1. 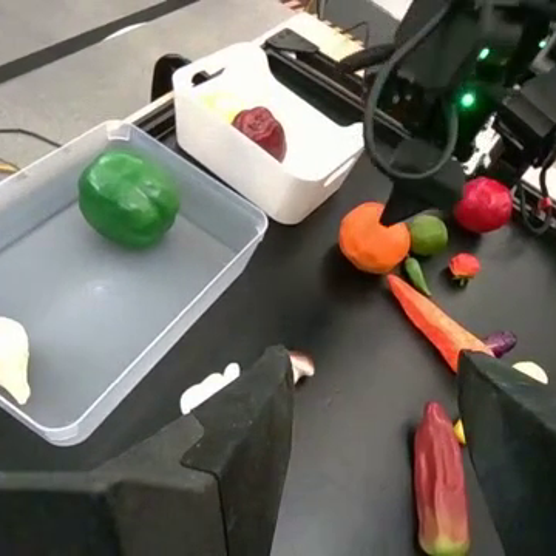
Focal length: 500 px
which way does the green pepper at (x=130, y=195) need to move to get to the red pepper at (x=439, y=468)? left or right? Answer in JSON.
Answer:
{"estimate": "right"}
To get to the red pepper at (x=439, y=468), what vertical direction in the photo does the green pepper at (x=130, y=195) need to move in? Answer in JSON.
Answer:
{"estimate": "down"}
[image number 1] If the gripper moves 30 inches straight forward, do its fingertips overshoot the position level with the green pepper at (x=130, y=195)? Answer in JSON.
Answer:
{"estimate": true}
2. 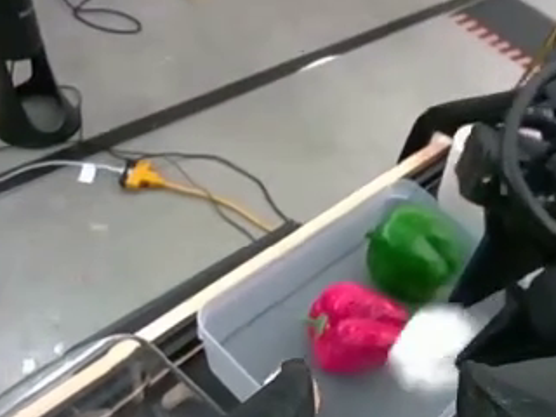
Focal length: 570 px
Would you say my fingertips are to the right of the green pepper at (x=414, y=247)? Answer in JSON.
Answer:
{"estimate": false}
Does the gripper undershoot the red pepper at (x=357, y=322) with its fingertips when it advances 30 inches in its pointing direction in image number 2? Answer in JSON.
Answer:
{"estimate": false}
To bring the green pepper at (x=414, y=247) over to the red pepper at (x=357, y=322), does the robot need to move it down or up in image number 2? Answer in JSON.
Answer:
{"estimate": "down"}
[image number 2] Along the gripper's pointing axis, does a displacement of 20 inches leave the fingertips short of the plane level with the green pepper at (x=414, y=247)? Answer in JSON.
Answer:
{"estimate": false}
